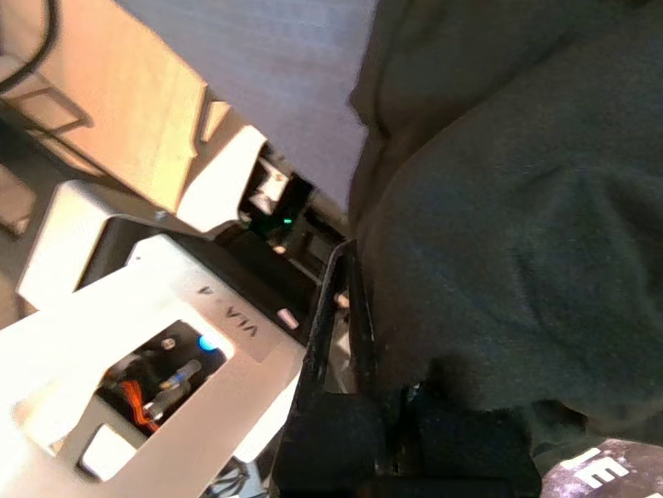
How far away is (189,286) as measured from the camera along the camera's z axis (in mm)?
376

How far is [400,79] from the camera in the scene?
13.7 centimetres

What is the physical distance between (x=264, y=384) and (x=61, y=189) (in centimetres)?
24.3

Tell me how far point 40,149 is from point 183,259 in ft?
0.52

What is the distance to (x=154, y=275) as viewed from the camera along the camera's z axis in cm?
36.5

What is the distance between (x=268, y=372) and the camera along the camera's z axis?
35.9 centimetres

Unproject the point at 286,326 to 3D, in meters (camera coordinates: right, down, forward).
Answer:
(-0.040, 0.069, 0.399)

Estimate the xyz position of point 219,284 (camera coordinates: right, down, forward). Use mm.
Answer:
(-97, 31, 394)

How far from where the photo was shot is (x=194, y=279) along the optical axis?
384 mm

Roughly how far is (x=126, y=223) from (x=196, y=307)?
0.10m

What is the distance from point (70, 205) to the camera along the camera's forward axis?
389 millimetres

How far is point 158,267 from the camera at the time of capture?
1.223ft

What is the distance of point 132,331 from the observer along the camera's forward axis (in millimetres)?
324

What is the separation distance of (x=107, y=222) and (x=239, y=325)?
0.461 feet

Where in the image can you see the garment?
(552, 208)
